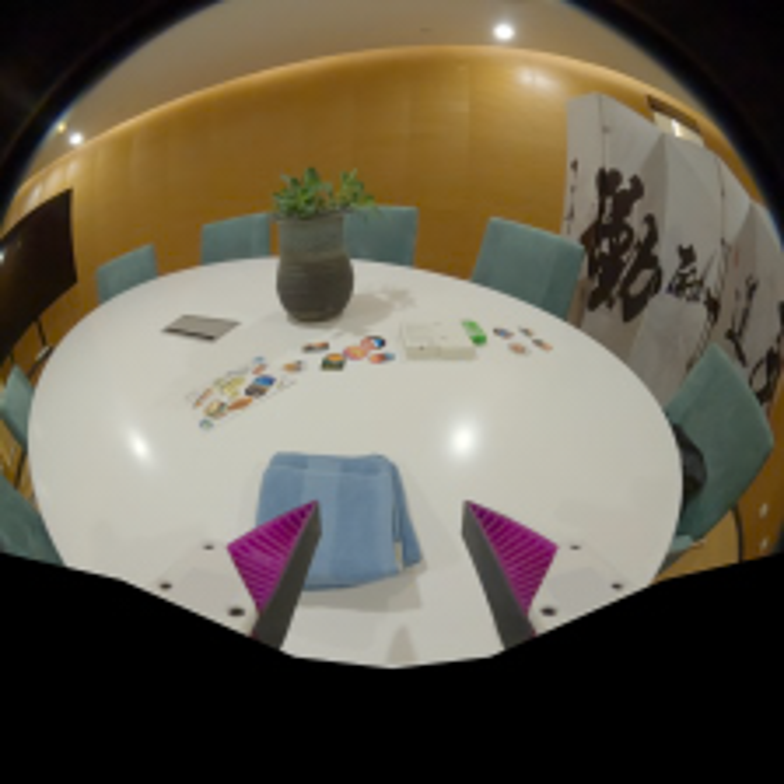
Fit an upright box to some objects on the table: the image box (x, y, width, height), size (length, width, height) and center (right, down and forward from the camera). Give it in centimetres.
folded blue cloth: [256, 452, 164, 136]; [18.4, 17.2, 4.5]; [-6.8, 14.9, 33.4] cm

